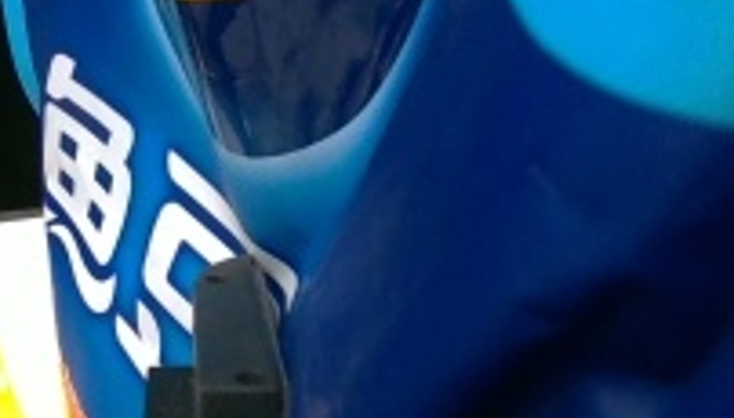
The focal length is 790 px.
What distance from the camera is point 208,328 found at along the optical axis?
0.093m

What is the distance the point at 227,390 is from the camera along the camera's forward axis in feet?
0.267

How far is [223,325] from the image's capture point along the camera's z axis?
0.094 meters

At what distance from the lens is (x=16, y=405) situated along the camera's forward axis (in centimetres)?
26.2
